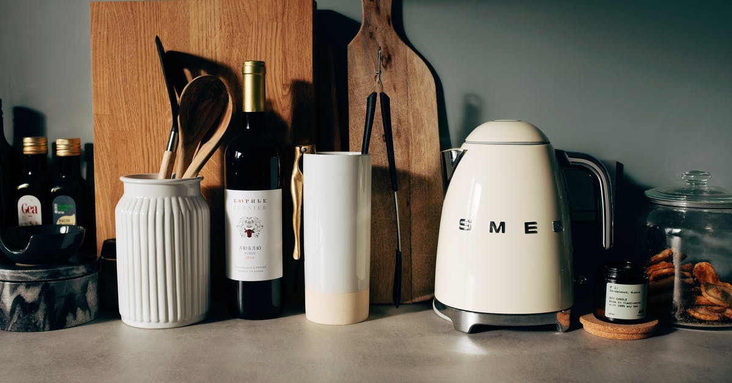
Question: how long is the thing, the white ribbed utensil holder
(in inches)
Answer: 6.9

Question: I'd like the distance from the camera to the cream electric kettle. (in inches)
Answer: 36.4

Question: Does a 1 in opening suffice to grasp the wine bottle at [252, 208] across its width?
Answer: no

Question: How wide is the wooden spoon at [197, 116] from the gripper's point of view (inches)?
Answer: 2.4

Question: The black handled tongs less wide than 0.7 in?
Answer: no

Question: What's the minimum gripper opening that fits around the white ribbed utensil holder (inches)?
Answer: 4.1

Question: Any idea how wide the cream electric kettle is (inches)?
Answer: 9.0

